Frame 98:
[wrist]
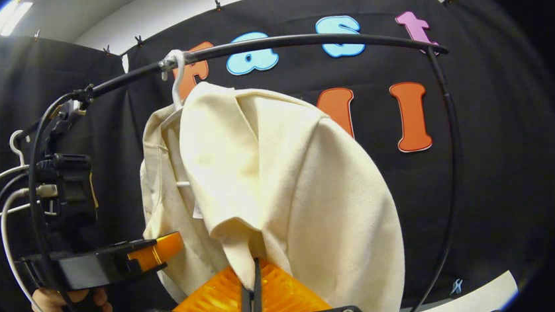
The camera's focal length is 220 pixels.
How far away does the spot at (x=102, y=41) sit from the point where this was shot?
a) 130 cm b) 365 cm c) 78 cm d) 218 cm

c

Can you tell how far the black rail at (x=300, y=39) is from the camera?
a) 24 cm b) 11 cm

a

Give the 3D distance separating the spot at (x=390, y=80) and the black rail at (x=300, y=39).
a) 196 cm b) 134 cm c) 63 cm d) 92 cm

c

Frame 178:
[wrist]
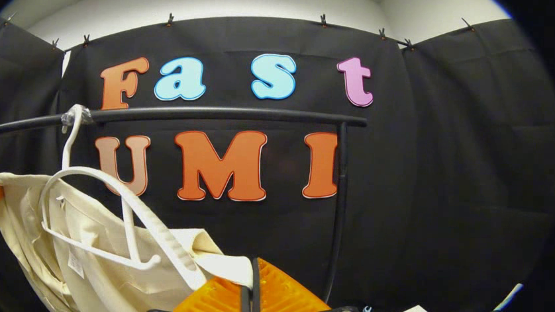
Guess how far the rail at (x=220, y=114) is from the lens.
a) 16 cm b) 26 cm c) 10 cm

b

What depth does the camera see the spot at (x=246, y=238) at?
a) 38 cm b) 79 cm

b

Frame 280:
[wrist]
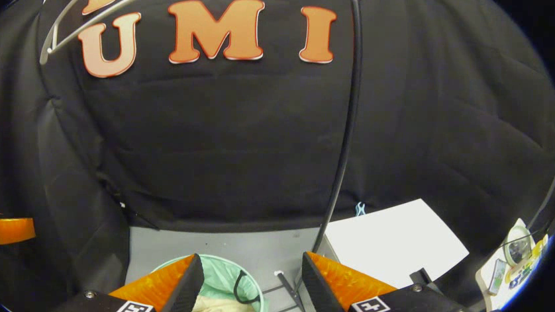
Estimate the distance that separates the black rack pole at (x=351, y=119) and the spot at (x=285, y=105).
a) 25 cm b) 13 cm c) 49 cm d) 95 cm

c

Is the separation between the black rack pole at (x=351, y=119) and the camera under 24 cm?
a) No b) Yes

a

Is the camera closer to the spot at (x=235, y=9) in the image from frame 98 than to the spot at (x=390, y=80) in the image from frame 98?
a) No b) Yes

a

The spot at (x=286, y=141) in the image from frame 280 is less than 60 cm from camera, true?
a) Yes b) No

b

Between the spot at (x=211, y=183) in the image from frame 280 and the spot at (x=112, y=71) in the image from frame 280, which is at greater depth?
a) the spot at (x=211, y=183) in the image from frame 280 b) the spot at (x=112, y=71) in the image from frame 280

a

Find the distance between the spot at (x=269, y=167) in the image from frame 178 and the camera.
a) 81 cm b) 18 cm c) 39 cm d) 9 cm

a

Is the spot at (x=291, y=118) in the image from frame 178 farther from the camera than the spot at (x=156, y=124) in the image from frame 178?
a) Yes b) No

b

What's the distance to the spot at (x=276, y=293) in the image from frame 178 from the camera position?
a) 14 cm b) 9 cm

b

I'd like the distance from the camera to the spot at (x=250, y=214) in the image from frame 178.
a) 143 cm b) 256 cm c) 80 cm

c

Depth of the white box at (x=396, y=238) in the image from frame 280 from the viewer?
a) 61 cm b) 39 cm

a

